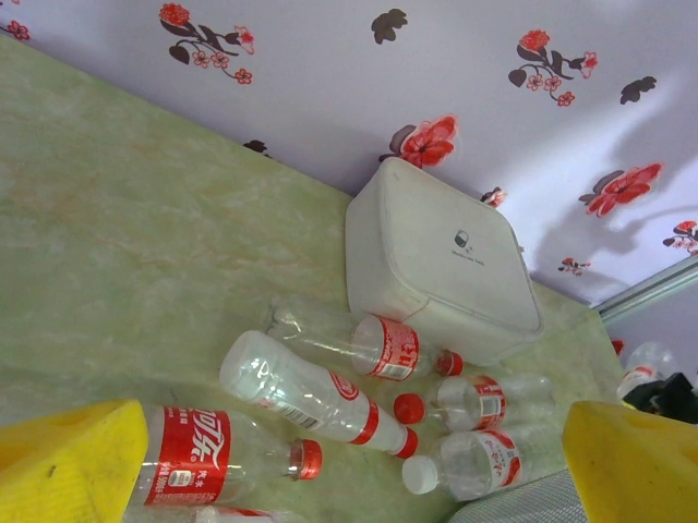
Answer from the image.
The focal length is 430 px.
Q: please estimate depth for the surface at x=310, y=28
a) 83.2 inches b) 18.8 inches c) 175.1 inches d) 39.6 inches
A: b) 18.8 inches
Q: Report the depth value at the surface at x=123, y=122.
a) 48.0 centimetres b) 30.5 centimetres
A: a) 48.0 centimetres
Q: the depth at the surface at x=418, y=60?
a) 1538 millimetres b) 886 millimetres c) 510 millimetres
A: c) 510 millimetres
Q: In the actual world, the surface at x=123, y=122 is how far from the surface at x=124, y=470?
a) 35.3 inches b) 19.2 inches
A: b) 19.2 inches
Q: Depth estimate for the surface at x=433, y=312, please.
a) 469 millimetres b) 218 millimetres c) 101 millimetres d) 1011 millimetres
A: a) 469 millimetres
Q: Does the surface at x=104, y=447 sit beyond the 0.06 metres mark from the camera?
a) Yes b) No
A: a) Yes
